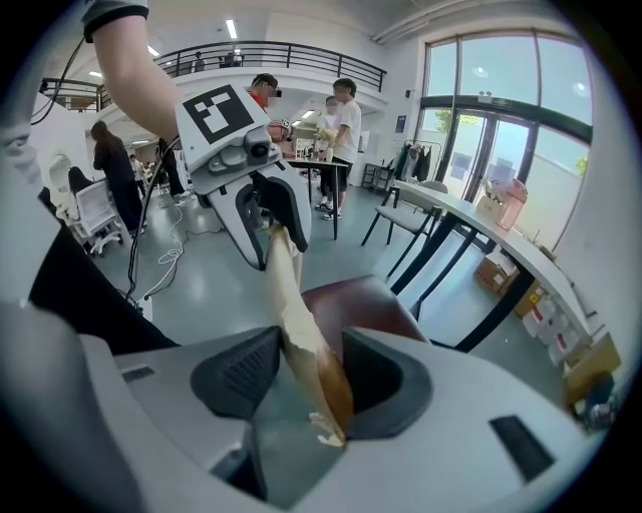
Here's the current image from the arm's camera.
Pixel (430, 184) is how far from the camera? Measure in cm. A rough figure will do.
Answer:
Pixel (430, 184) sits about 106 cm away.
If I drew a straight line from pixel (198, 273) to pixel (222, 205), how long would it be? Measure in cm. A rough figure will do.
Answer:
Roughly 123 cm.
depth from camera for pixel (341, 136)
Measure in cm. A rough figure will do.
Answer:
Estimated at 138 cm.
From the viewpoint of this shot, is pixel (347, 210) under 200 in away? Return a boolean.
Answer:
True
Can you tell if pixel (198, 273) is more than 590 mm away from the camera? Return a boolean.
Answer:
True
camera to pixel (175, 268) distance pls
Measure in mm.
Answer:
Its depth is about 1011 mm.
